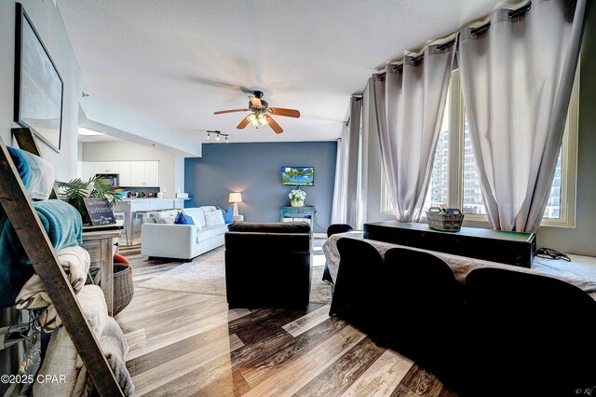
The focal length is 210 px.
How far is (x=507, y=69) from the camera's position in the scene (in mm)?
1534

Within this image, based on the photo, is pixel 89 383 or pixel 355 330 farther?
pixel 355 330

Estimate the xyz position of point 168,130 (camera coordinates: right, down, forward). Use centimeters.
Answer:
(-307, -160, 498)

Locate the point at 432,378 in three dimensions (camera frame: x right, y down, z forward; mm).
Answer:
(824, 1104, 1288)

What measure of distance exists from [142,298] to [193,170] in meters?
4.90

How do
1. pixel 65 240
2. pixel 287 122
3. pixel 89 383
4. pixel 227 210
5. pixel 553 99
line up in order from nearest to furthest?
pixel 89 383 → pixel 65 240 → pixel 553 99 → pixel 287 122 → pixel 227 210

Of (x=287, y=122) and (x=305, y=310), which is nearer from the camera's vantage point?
(x=305, y=310)

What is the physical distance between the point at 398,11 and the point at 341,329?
264 cm

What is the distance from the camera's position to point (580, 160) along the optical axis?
4.44 ft

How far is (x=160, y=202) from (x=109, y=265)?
479cm

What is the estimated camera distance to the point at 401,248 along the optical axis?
1.42 meters

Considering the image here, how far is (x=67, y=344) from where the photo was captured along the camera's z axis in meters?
0.73

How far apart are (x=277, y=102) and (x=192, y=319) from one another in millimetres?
3163

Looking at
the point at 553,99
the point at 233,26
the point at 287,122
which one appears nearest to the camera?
the point at 553,99

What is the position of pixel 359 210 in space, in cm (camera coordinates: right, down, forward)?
(101, 19, 342)

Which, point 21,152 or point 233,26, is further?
point 233,26

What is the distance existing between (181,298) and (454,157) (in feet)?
10.3

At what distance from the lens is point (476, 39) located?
175cm

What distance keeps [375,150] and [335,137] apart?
3.03 metres

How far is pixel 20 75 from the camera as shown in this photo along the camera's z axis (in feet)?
3.48

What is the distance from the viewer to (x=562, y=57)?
1.35 metres

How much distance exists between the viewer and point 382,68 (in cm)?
245

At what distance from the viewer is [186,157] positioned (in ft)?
21.0
